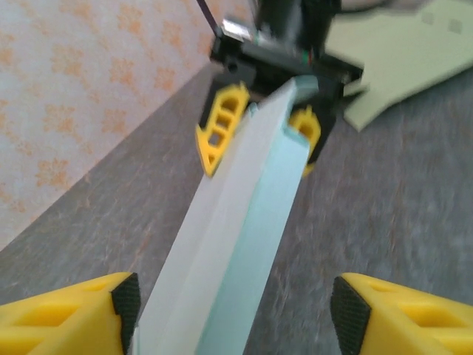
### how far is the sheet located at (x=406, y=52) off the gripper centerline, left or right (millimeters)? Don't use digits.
Two hundred eighteen millimetres to the right.

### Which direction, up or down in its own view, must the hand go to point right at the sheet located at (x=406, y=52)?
Up.

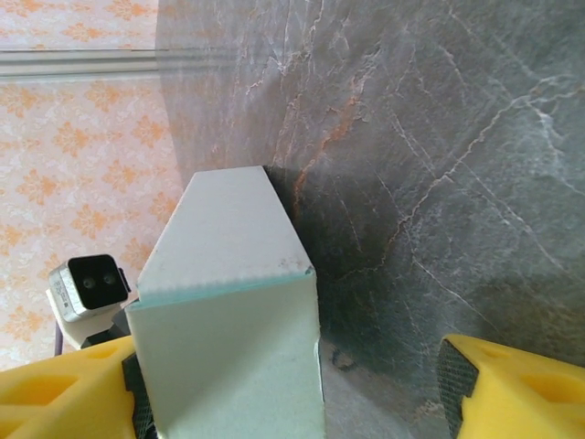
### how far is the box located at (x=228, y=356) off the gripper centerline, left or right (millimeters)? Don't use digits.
Sixteen millimetres to the left.

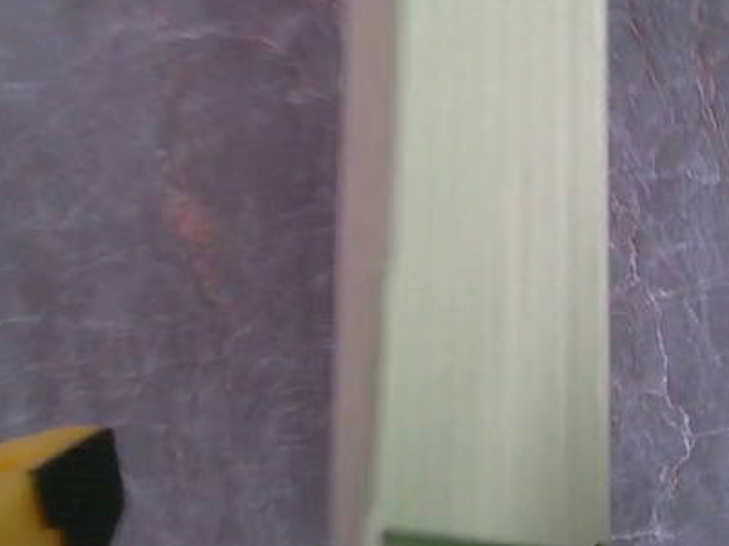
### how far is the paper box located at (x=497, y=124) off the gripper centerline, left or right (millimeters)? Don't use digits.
Seven millimetres to the right.

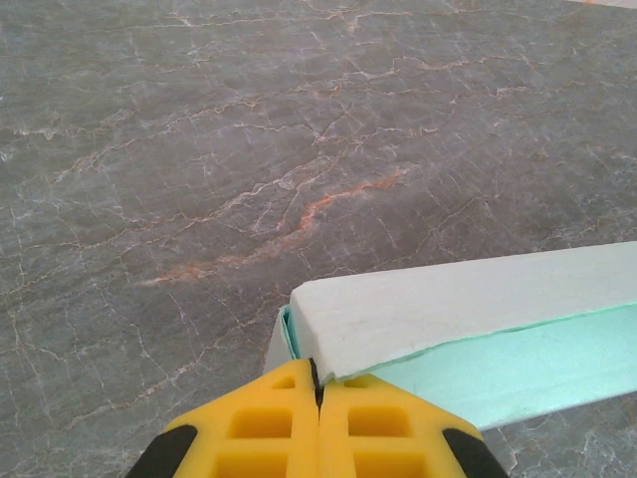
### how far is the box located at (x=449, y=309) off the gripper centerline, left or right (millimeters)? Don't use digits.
Thirty-three millimetres to the right.

